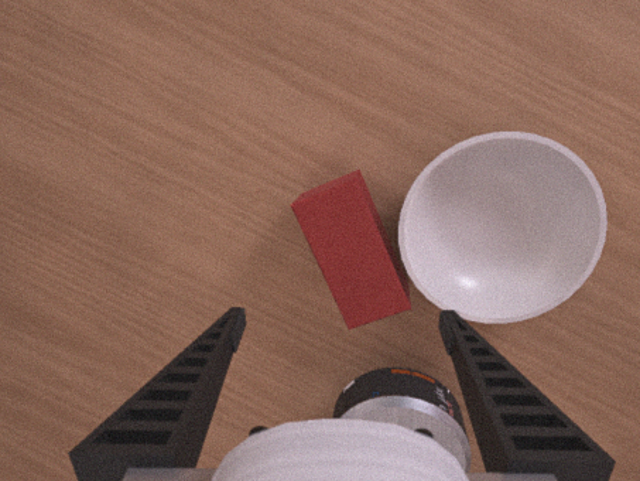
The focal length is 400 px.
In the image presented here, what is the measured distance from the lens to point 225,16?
0.699 ft

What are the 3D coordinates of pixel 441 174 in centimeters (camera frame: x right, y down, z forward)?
(6.5, -3.5, 20.9)

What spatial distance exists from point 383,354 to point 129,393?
0.611ft

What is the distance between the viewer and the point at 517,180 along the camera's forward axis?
8.32 inches

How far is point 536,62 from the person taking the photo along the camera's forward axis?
0.642 ft

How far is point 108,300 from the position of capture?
0.283m

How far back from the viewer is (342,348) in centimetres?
26.6

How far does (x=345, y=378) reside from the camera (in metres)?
0.273

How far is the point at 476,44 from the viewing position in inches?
7.77

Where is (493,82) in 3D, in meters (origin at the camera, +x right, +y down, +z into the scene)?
(0.091, -0.082, 0.202)

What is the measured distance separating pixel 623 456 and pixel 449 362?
129 mm

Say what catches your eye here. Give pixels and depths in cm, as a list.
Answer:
- bowl (502, 227): 22.1 cm
- block (352, 249): 20.9 cm

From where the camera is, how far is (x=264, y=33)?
0.697ft
